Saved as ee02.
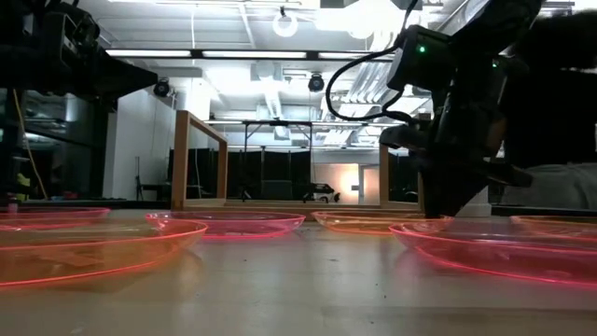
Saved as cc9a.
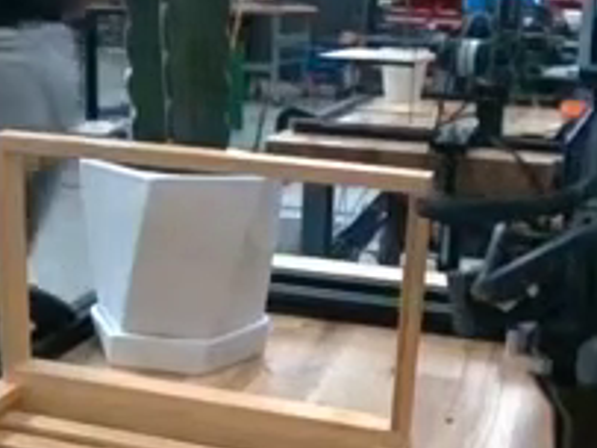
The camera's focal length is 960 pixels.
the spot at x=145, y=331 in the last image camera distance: 66.6 cm.
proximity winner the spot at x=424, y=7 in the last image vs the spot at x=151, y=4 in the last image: The spot at x=151, y=4 in the last image.
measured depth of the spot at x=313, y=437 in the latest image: 53.0 cm.
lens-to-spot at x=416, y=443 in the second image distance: 57.0 cm.
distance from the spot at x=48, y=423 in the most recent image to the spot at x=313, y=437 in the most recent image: 16.1 cm.
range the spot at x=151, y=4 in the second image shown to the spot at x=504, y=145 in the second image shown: 137.1 cm.
